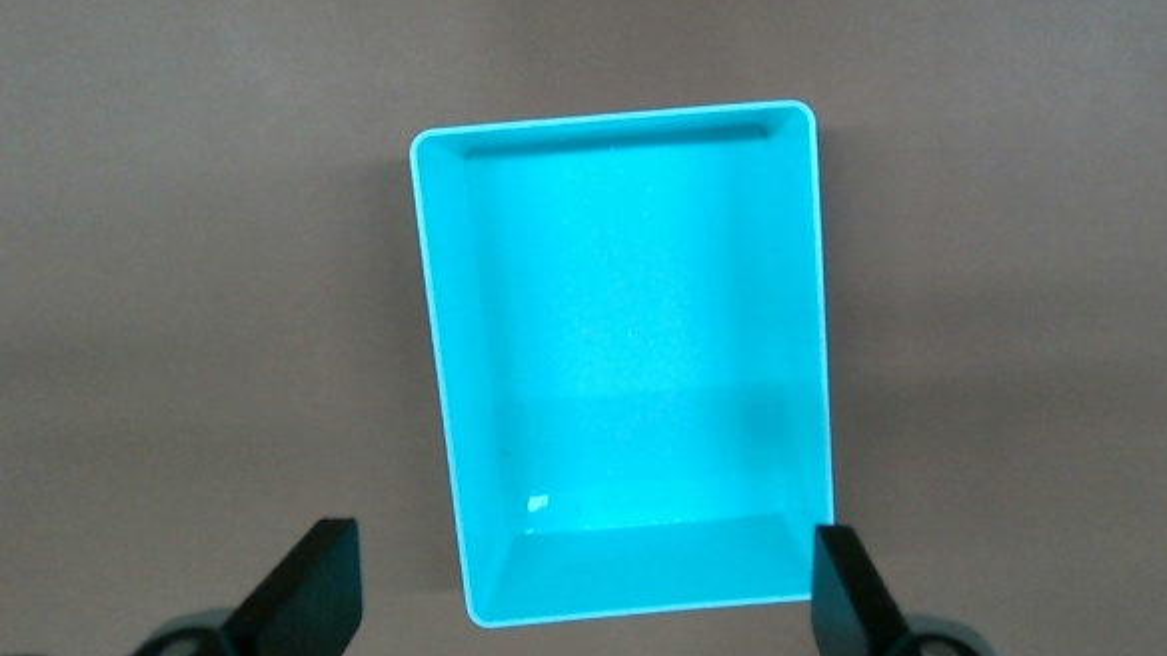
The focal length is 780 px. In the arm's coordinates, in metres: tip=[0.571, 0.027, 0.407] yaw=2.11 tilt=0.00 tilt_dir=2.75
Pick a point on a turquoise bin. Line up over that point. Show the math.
Turquoise bin: pixel (624, 265)
Going straight down, the gripper lands at: (622, 278)
Error right in the image ≈ 0.002 m
Error up in the image ≈ 0.009 m
Image right, in the arm's axes = (cos(yaw), sin(yaw)) = (cos(2.11), sin(2.11)) = (-0.513, 0.858)
Image up, in the arm's axes = (-sin(yaw), cos(yaw)) = (-0.858, -0.513)
Move = error right × image right + error up × image up = 0.002 × (-0.513, 0.858) + 0.009 × (-0.858, -0.513) = (-0.009, -0.003) m
Goal = tip + move = (0.571, 0.027) + (-0.009, -0.003) = (0.562, 0.024) m
Distance to move = √((-0.009)² + (-0.003)²) = 0.009 m
Lined up before moving (within 0.02 m)? 0.009 < 0.02, so yes
